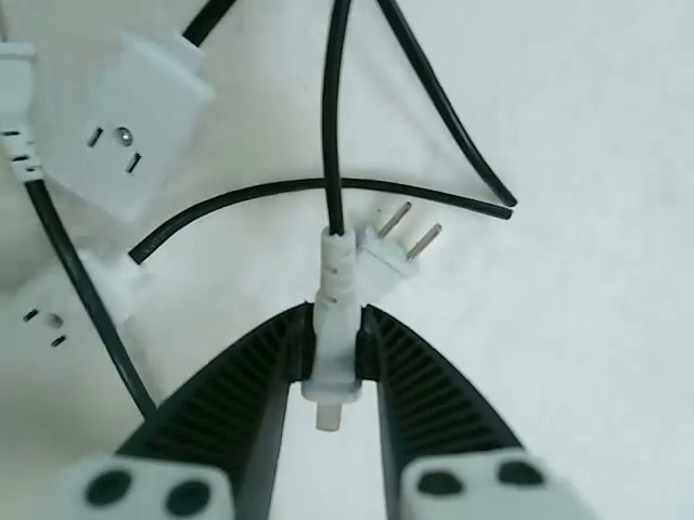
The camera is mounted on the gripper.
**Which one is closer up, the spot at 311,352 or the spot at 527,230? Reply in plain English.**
Comparing how far the spot at 311,352 and the spot at 527,230 are from the camera, the nearer is the spot at 311,352.

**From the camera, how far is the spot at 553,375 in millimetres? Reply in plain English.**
The spot at 553,375 lies at roughly 191 millimetres from the camera.

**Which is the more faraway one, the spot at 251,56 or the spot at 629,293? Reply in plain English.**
Looking at the spot at 251,56 and the spot at 629,293, the one further back is the spot at 629,293.

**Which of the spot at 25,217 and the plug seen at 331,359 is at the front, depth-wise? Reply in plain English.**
Looking at the spot at 25,217 and the plug seen at 331,359, the camera sits closer to the plug seen at 331,359.

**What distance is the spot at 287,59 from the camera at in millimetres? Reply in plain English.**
In this image, the depth of the spot at 287,59 is roughly 147 millimetres.

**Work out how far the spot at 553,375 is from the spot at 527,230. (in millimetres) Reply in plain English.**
Going straight from the spot at 553,375 to the spot at 527,230 covers 62 millimetres.

